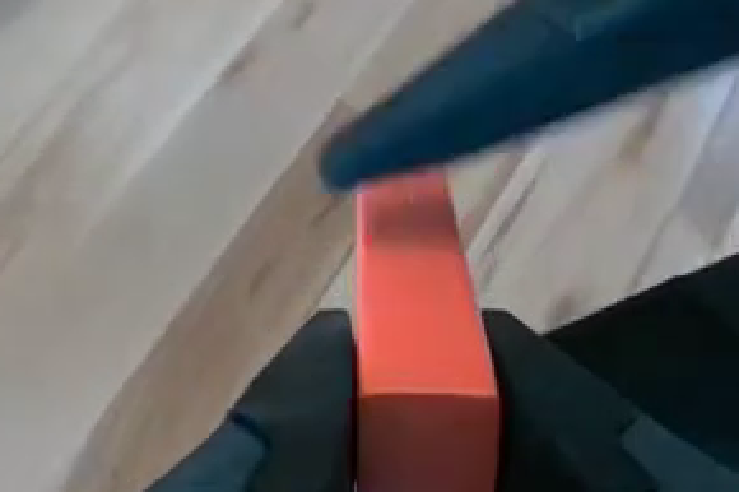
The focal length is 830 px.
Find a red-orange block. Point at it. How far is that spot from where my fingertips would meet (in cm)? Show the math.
Where the fingertips would meet: at (413, 355), depth ≈ 11.0 cm
Red-orange block: at (419, 381), depth ≈ 8.1 cm
Ahead = object depth - fingertip depth = 8.1 - 11.0 = -2.9 cm
Right of the fingertips ≈ -0.2 cm
Down from the fingertips ≈ -0.2 cm
Distance = √(ahead² + right² + down²) = √((-2.9)² + (-0.2)² + (-0.2)²) = 2.9 cm
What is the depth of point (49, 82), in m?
0.289
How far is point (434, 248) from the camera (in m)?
0.108
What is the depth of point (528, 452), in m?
0.074
